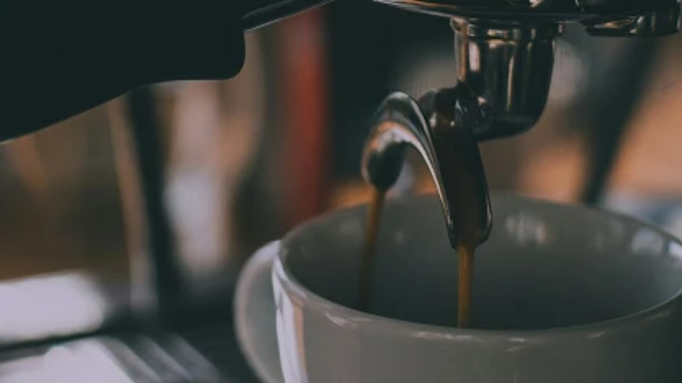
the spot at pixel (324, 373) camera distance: 514 mm.
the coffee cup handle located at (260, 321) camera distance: 573 mm.
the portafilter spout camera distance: 504 mm.
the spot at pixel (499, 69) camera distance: 489 mm.
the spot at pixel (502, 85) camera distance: 490 mm.
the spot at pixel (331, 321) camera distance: 511 mm.
